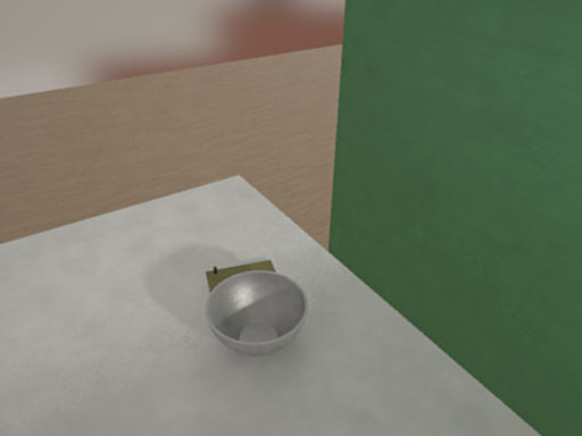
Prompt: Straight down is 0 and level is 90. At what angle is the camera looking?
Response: roughly 56°

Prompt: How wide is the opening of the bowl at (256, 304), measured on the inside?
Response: roughly 5 inches

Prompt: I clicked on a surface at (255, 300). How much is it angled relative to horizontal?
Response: roughly 55°

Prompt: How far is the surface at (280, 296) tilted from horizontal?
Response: roughly 61°

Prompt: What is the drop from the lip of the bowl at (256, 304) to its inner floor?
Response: roughly 3 inches

